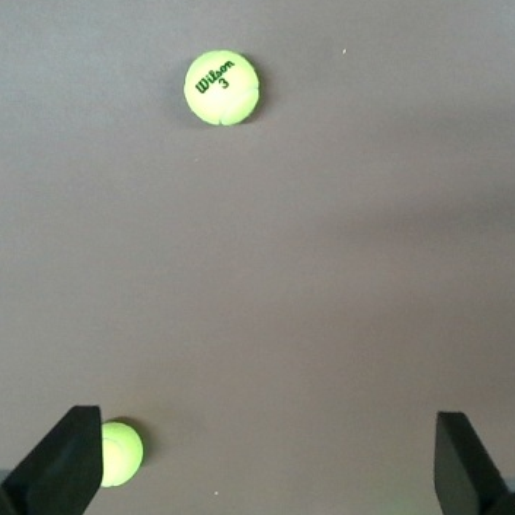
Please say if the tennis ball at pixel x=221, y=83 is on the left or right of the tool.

Left.

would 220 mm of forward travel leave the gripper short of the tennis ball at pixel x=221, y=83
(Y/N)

Y.

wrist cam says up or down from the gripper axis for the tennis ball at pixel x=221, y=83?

Up.

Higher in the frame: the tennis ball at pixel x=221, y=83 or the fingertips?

The tennis ball at pixel x=221, y=83.

